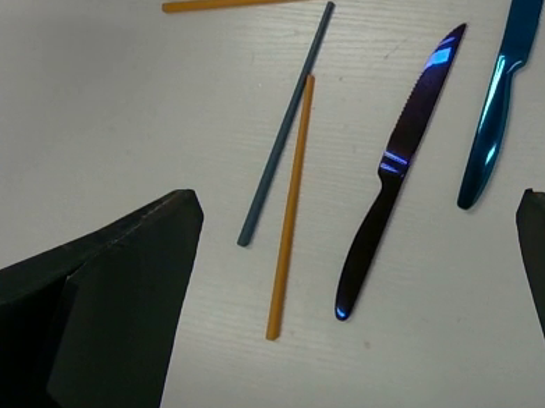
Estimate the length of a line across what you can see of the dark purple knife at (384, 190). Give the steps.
Real size ≈ 20.2 cm
Edge pixels: (335, 313), (447, 34)
Size in pixels = √((447 - 335)² + (313 - 34)²) = 301 px
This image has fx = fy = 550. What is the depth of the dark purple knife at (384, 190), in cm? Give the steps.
Depth = focal length × real size / size in pixels = 550 × 20.2 / 301 = 36.9 cm
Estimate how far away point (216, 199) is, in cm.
40.4
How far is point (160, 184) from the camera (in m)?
0.418
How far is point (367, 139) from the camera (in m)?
0.379
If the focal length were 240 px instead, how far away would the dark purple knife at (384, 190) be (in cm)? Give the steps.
Depth = focal length × real size / size in pixels = 240 × 20.2 / 301 = 16.1 cm
